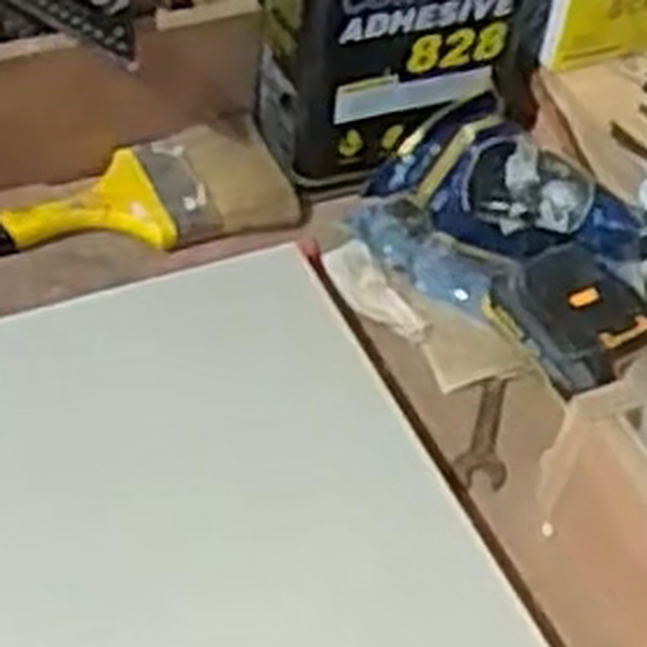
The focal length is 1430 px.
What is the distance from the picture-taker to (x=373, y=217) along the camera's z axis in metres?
0.968

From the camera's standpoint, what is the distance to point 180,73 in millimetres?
976

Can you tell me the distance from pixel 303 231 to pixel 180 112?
12.2cm

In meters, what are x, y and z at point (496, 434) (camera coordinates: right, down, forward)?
(0.106, 0.067, 0.881)

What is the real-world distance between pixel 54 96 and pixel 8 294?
139 mm

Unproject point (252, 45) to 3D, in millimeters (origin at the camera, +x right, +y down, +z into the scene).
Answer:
(-48, -187, 955)

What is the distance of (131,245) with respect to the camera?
950 mm

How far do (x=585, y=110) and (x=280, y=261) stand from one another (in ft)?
0.796

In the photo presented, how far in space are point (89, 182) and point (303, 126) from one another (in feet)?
0.494

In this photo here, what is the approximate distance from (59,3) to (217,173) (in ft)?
0.516

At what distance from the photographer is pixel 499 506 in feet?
2.784

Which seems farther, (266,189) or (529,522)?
(266,189)

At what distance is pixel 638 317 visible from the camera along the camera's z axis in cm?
87.1

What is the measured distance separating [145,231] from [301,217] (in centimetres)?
10.8

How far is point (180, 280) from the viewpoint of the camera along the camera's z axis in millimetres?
907

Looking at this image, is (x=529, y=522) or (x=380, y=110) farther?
(x=380, y=110)

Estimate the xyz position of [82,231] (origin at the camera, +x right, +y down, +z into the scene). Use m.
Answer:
(-0.160, -0.061, 0.949)

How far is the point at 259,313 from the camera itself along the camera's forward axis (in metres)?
0.901

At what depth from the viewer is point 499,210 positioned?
37.28 inches

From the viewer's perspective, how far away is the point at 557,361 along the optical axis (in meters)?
0.882

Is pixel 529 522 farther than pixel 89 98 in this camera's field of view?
No
